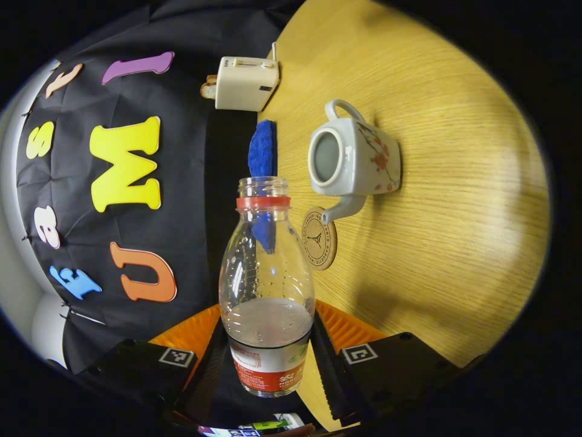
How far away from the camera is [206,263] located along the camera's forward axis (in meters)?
0.610

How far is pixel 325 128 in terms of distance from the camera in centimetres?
11.7

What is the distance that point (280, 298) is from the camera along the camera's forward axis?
0.089 metres

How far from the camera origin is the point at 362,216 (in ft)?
0.603

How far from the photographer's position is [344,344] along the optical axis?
7.4 cm

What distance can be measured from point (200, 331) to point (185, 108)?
2.168 ft

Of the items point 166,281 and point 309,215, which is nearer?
point 309,215

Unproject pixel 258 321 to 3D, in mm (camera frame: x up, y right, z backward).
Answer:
(-59, -15, -85)

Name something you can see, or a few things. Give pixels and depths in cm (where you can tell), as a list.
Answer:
- teapot [362, 157]: 10.5 cm
- clear water bottle [265, 286]
- round cork coaster [319, 238]: 25.3 cm

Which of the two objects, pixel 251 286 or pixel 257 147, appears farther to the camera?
pixel 257 147

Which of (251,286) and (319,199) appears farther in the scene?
(319,199)

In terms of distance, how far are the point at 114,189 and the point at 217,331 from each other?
26.36 inches

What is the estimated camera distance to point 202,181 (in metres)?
0.538

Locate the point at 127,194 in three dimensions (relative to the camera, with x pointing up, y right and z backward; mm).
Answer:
(95, -526, -461)

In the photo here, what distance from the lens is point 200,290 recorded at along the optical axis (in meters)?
0.628

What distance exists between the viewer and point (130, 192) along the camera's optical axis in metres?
0.464

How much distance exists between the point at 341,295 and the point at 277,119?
433 mm

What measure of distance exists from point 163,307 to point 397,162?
0.889m
